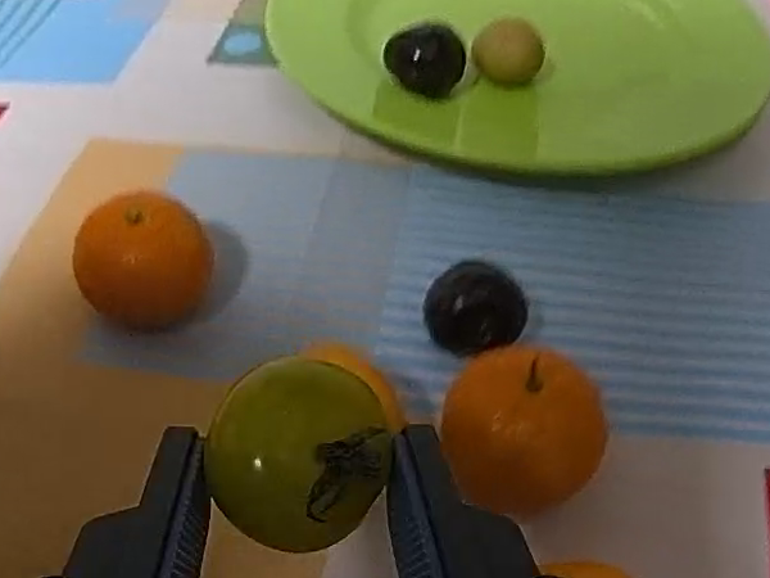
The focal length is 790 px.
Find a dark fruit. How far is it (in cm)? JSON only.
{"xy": [475, 306], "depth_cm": 20.2}
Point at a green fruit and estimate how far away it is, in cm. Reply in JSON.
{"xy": [297, 456], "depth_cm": 10.8}
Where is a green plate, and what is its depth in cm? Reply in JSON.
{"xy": [660, 68], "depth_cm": 29.6}
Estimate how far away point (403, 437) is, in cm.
11.7
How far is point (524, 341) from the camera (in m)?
0.22
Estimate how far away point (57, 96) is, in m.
0.33
